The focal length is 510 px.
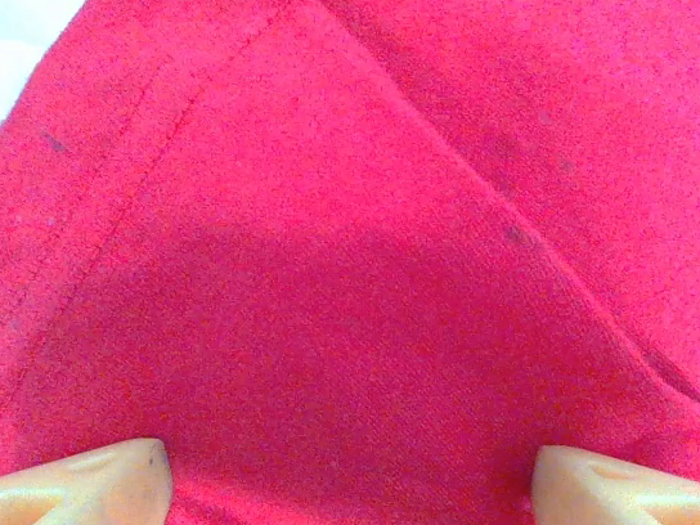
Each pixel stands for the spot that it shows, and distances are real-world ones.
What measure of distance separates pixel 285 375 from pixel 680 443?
74mm

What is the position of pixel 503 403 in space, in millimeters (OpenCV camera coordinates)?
(29, 27, 95)

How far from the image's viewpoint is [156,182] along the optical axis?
0.303ft

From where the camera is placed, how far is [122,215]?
0.092 metres

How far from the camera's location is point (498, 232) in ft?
0.304

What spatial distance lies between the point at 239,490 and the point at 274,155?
0.063 metres

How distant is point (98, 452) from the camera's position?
0.083 meters

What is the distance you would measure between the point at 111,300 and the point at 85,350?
0.011m

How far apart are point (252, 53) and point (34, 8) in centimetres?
4.0

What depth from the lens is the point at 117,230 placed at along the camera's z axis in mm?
92

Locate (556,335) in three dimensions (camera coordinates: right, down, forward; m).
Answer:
(0.038, 0.013, 0.093)

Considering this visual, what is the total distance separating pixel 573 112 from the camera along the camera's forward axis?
0.095 metres

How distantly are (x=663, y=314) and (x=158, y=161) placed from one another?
97mm

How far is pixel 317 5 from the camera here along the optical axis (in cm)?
9.6

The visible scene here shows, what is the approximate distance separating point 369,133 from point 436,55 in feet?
0.062

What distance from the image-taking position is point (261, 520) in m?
0.094

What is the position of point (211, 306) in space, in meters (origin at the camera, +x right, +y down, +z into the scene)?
(-0.026, 0.008, 0.094)

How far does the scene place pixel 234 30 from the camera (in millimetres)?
95
